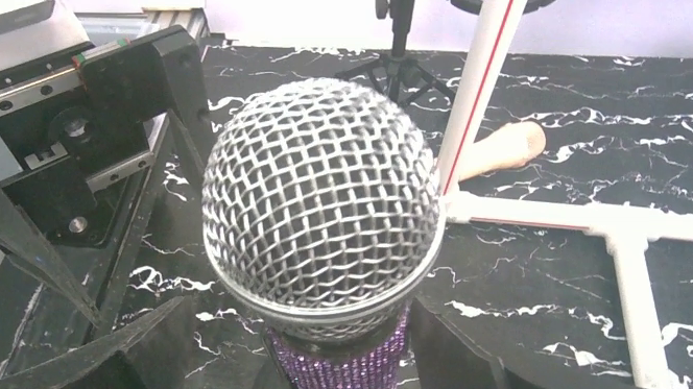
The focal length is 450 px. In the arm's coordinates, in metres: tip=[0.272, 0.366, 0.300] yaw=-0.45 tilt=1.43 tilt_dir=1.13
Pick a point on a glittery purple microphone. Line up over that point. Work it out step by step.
Glittery purple microphone: pixel (324, 216)
Spot straight below the gripper: (301, 304)
Gap right in the image ≈ 0.006 m
Gap up in the image ≈ -0.016 m (as if seen from straight overhead; perspective puts the point's pixel above the landing spot)
Image right, in the arm's axes = (cos(yaw), sin(yaw)) = (cos(-0.45), sin(-0.45)) = (0.900, -0.435)
Image up, in the arm's axes = (-sin(yaw), cos(yaw)) = (0.435, 0.900)
Move = gap right × image right + gap up × image up = 0.006 × (0.900, -0.435) + (-0.016) × (0.435, 0.900) = (-0.002, -0.017) m
Goal = tip + move = (0.272, 0.366) + (-0.002, -0.017) = (0.270, 0.349) m
Distance to move = √((-0.002)² + (-0.017)²) = 0.017 m
Already lined up (within 0.02 m)? 0.017 < 0.02, so yes
